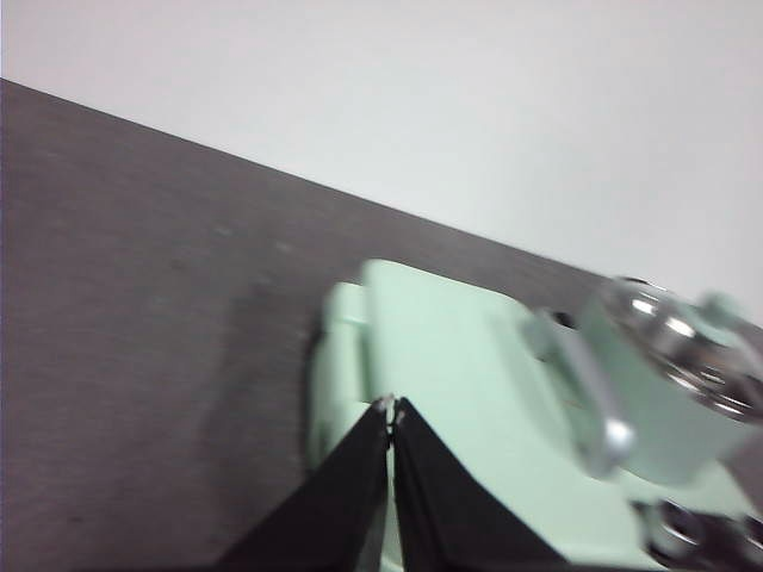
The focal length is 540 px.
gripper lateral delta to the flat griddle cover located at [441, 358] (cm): right by 3.5
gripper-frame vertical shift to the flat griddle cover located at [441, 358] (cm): down by 10.8
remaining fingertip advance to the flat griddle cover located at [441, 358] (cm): 23.1
